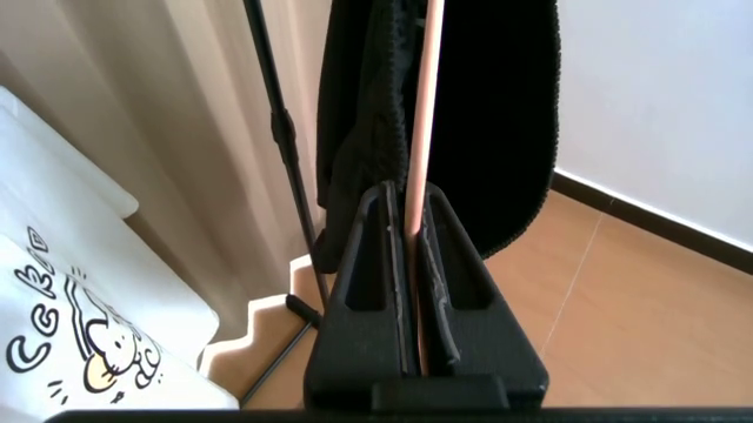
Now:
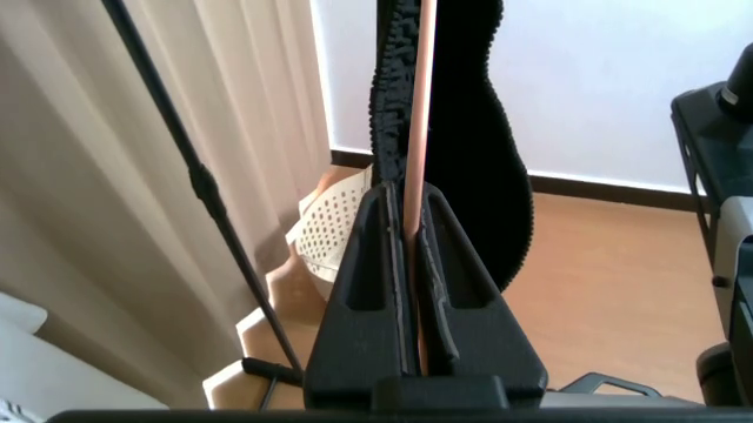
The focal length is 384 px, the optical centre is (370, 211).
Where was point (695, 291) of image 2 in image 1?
out of view
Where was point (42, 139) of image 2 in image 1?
[159, 46]
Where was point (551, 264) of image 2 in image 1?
[631, 315]
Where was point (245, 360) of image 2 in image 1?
[289, 296]
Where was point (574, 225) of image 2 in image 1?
[678, 281]
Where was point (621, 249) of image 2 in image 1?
[729, 330]
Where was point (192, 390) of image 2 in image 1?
[240, 306]
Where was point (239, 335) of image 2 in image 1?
[290, 272]
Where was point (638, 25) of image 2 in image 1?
out of view
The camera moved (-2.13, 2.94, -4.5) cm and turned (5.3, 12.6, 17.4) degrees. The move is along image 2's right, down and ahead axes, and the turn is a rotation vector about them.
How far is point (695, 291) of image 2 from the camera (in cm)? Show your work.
In image 1: out of view, so can't triangulate
Estimated depth ≈ 120.1 cm
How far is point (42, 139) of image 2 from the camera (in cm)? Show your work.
In image 1: (159, 46)
Lens distortion: small
Corrected for the turn = (159, 46) rotated by (-5.3, -12.6, -17.4) degrees = (-2, 155)
Shift in x = -2 − 42 = -44 px
Pixels from centre = -2 − 370 = -372 px
Depth = (focal length × move right − pixels from centre × move ahead) / shift = (384 × (-2.13) − (-372) × (-4.5)) / (-44) = (-817.92 − 1674) / (-44) = -2491.92 / (-44) = 56.6 cm
